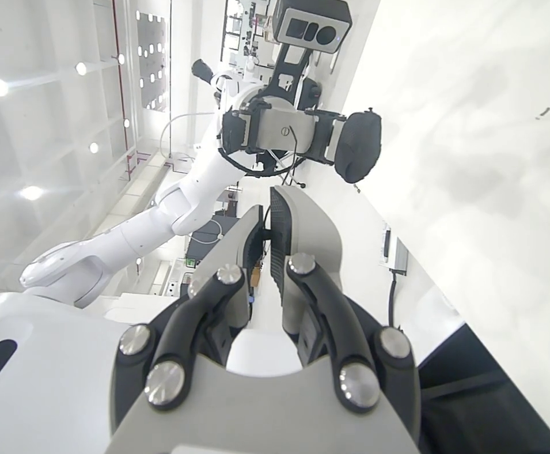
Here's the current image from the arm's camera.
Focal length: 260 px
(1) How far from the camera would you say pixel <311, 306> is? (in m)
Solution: about 0.082 meters
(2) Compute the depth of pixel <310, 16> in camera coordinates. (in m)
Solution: about 0.203 meters
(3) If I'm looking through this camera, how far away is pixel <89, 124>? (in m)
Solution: about 5.471 meters
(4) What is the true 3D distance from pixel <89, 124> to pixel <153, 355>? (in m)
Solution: about 7.246 meters
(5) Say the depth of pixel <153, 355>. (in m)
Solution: about 0.075 meters
